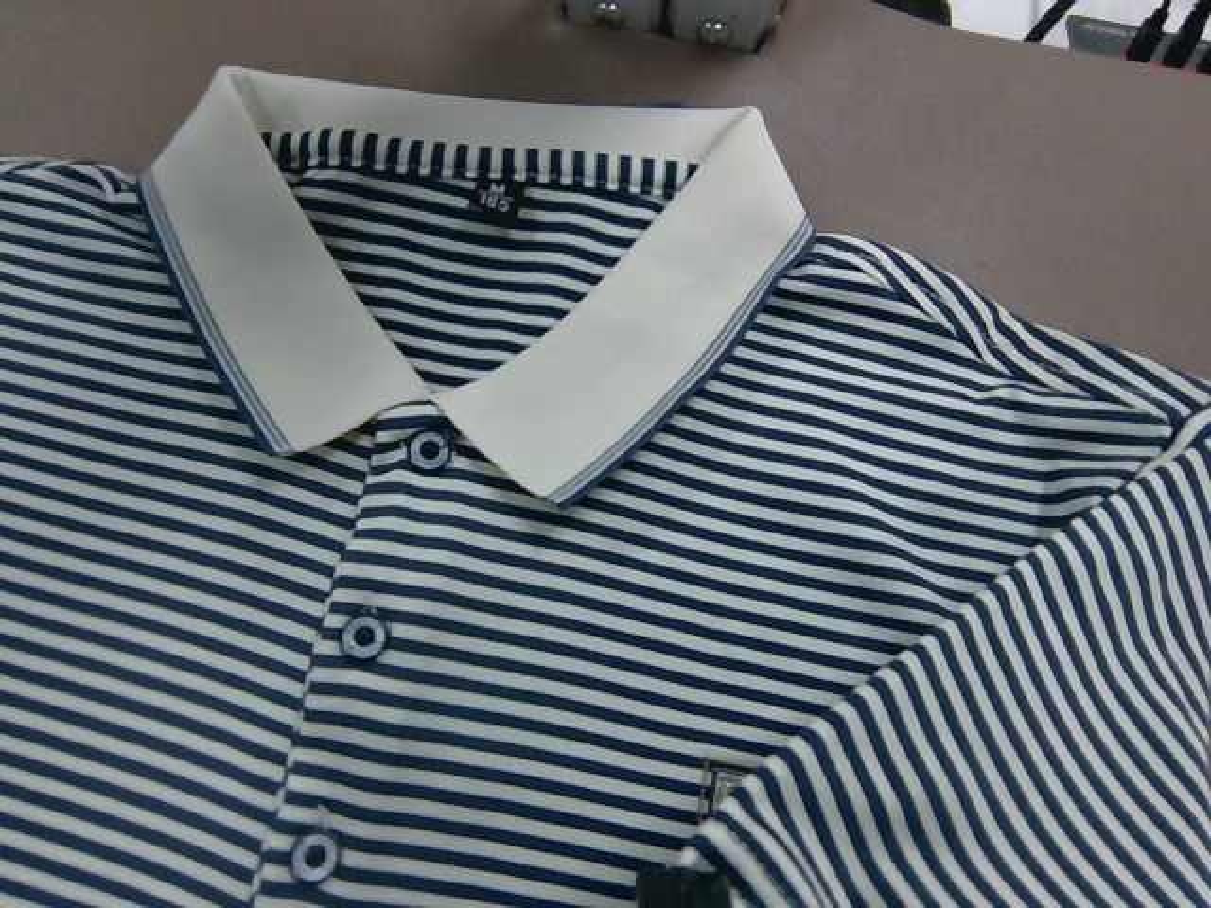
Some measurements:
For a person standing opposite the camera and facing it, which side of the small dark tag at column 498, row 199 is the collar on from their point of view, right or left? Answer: right
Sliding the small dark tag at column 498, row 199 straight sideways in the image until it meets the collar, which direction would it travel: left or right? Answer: left
